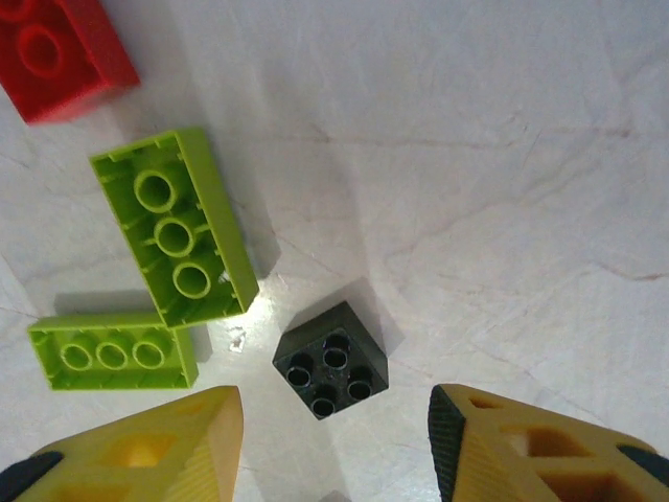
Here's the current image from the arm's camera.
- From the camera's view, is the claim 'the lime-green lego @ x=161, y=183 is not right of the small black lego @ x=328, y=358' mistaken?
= no
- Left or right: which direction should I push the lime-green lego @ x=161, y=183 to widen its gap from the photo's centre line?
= left
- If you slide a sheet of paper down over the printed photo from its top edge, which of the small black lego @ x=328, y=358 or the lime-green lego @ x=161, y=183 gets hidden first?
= the lime-green lego
